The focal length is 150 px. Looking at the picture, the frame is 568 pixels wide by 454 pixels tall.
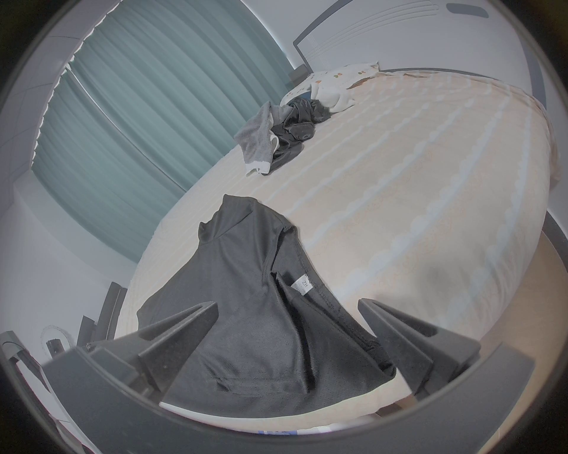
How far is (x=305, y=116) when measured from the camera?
40.5 centimetres

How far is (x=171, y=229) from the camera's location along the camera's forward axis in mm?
733

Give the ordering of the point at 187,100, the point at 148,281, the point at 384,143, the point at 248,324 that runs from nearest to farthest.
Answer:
the point at 248,324 → the point at 384,143 → the point at 148,281 → the point at 187,100

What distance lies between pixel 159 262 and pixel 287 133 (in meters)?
0.710

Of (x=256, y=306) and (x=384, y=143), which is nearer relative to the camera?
(x=256, y=306)

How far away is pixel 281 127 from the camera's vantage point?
402 mm

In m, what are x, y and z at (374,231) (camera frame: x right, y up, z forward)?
(0.099, -0.005, 0.150)

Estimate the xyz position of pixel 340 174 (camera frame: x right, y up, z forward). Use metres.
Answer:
(0.093, 0.085, 0.234)

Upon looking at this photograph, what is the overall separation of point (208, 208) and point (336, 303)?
1.700 feet

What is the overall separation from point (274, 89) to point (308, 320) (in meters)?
1.836

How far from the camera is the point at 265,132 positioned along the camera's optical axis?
14.18 inches

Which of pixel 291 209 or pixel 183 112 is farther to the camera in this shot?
pixel 183 112

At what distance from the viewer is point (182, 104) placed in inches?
40.53

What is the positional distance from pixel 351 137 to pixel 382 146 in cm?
9.1

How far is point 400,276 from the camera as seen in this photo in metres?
0.112

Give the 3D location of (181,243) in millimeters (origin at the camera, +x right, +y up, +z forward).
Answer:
(-364, -59, 486)

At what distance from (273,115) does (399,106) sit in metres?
0.333

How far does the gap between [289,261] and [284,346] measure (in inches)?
3.75

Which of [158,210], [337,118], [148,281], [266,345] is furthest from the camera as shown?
[158,210]

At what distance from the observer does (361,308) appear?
86 mm

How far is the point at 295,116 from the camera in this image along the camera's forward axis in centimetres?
40.0

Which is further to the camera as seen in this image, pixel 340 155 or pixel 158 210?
pixel 158 210

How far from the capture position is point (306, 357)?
0.365 ft
